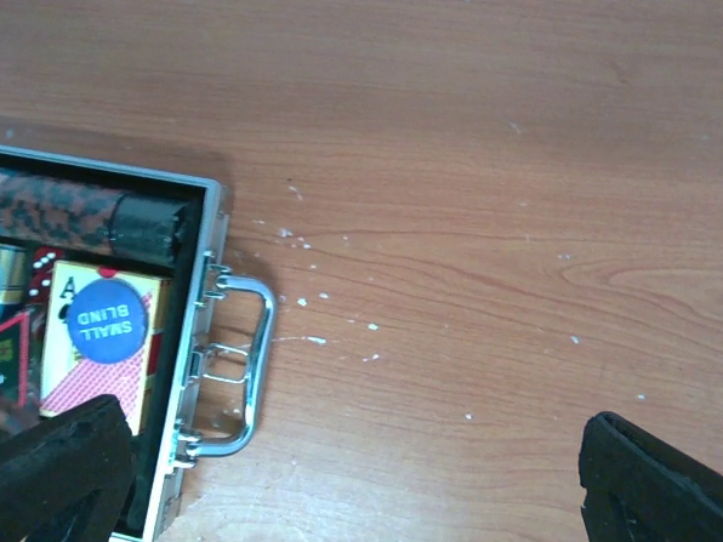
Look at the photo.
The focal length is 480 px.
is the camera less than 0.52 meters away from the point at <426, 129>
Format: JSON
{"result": true}
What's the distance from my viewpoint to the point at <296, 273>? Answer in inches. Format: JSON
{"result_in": 11.4}
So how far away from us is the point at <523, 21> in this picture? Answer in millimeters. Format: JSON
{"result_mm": 283}
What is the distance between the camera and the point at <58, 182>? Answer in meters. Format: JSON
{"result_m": 0.264}
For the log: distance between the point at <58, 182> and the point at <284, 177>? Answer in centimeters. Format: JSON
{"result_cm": 12.8}
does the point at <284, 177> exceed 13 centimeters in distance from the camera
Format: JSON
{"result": true}
